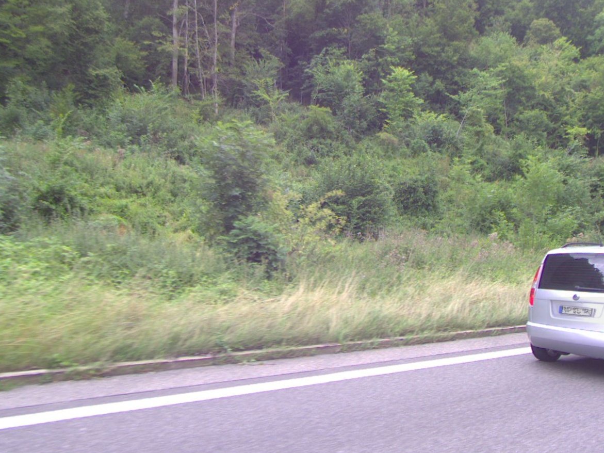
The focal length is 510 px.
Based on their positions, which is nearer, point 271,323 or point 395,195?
point 271,323

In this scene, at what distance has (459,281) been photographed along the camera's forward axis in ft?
37.1

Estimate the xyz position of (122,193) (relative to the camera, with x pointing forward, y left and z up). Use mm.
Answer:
(23891, 8559, 1498)

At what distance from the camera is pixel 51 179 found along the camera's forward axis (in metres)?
20.2

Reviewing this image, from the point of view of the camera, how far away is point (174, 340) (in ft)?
21.6

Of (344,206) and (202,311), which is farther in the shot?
(344,206)

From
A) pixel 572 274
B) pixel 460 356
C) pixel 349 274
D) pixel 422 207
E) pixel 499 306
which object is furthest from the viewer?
pixel 422 207

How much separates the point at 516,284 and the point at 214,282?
5.46 metres

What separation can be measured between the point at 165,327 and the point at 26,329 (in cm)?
167

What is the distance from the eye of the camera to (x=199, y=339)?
6681 mm

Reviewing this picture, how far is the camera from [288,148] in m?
44.9

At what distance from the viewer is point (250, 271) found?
34.8 feet

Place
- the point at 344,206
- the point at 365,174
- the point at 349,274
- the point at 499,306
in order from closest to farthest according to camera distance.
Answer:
the point at 499,306 → the point at 349,274 → the point at 344,206 → the point at 365,174

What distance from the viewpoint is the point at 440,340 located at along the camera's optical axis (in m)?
8.64

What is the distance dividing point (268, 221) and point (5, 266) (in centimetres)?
608

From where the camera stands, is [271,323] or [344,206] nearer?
[271,323]

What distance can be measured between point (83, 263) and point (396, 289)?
616 cm

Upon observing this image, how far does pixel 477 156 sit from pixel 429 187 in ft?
33.5

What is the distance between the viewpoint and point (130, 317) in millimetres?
6816

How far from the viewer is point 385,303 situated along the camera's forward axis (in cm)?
900

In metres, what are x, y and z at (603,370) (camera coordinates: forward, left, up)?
(5.46, -3.19, -1.47)

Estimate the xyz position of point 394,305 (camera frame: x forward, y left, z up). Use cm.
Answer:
(881, -159, -132)

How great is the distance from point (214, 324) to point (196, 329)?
332 mm
